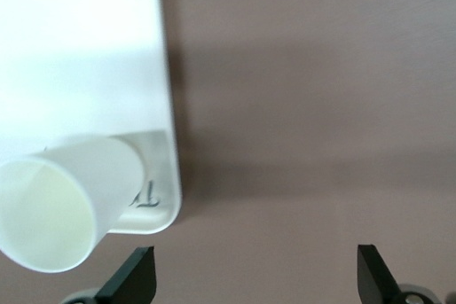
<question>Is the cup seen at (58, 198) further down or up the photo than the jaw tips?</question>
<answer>up</answer>
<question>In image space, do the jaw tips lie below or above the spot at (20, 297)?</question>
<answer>above</answer>
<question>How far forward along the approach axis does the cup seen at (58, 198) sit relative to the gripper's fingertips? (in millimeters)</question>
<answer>84 mm</answer>
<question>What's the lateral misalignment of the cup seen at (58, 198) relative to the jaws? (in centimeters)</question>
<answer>left by 14.8 cm</answer>
